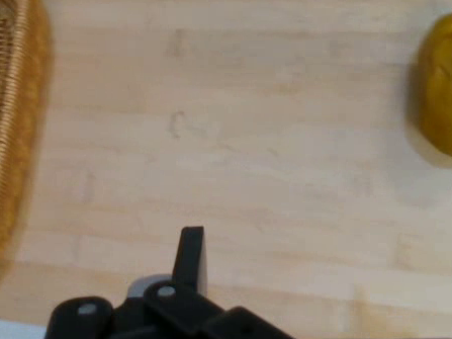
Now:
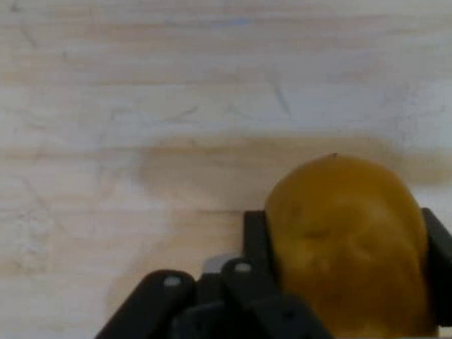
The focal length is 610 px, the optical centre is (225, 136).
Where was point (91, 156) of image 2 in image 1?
[329, 37]
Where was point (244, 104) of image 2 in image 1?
[415, 14]
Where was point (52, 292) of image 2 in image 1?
[302, 103]
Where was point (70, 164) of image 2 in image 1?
[317, 40]
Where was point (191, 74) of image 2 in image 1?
out of view
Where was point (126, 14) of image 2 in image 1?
out of view
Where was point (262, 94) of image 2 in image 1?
[425, 9]
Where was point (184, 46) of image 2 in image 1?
out of view
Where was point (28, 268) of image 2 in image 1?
[291, 91]
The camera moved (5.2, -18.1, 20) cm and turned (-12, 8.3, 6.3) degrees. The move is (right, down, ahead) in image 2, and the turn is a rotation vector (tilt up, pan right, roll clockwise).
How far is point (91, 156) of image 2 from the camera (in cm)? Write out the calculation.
Match in image 1: (329, 37)
Lens distortion: small
Corrected for the turn = (329, 37) rotated by (12, -8.3, -6.3) degrees = (224, -105)
Disparity in y = -105 − 156 = -261 px
Pixels from centre = -105 − 136 = -241 px
Depth = (focal length × move down − pixels from centre × move ahead) ÷ disparity = (610 × (-18.1) − (-241) × 20) ÷ (-261) = (-11041 − (-4820)) ÷ (-261) = -6221 ÷ (-261) = 23.8 cm
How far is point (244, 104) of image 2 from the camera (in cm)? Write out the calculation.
Match in image 1: (415, 14)
Lens distortion: small
Corrected for the turn = (415, 14) rotated by (12, -8.3, -6.3) degrees = (309, -137)
Disparity in y = -137 − 104 = -241 px
Pixels from centre = -137 − 136 = -273 px
Depth = (focal length × move down − pixels from centre × move ahead) ÷ disparity = (610 × (-18.1) − (-273) × 20) ÷ (-241) = (-11041 − (-5460)) ÷ (-241) = -5581 ÷ (-241) = 23.2 cm
